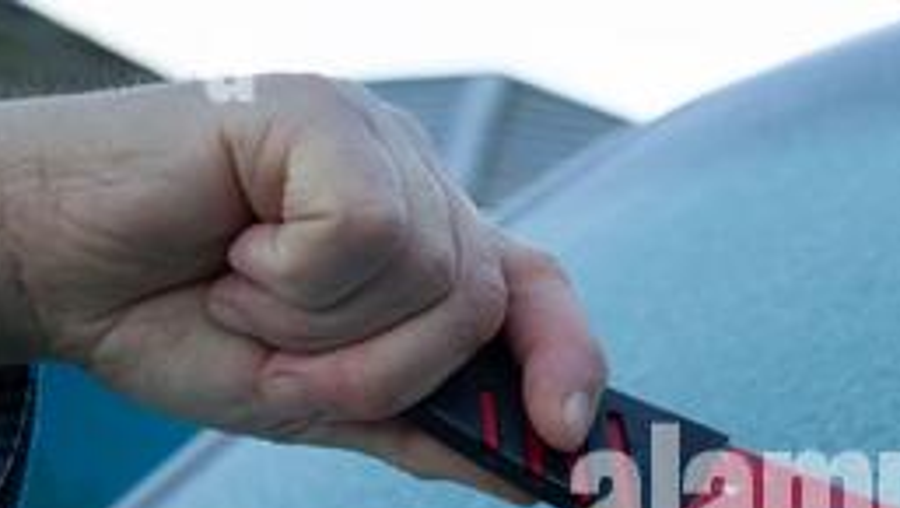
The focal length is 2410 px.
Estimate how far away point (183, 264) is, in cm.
90.4
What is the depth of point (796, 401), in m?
1.068
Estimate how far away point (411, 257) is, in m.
0.842
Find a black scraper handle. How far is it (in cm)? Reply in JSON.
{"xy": [530, 457], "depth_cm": 88.5}
